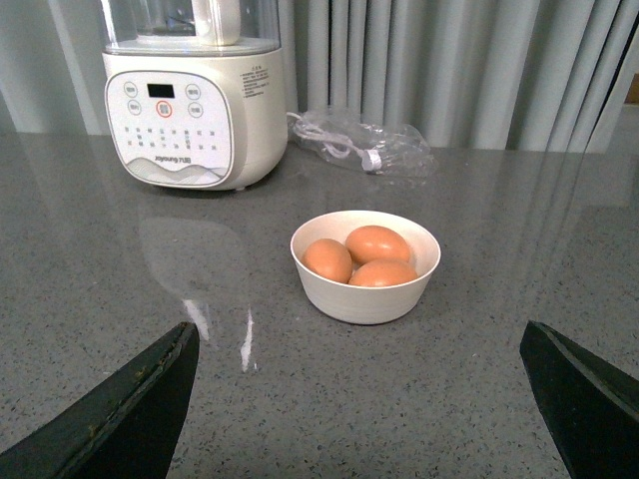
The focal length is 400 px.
**Which of the white kitchen appliance and the white bowl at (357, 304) has the smaller distance to the fingertips?**
white bowl

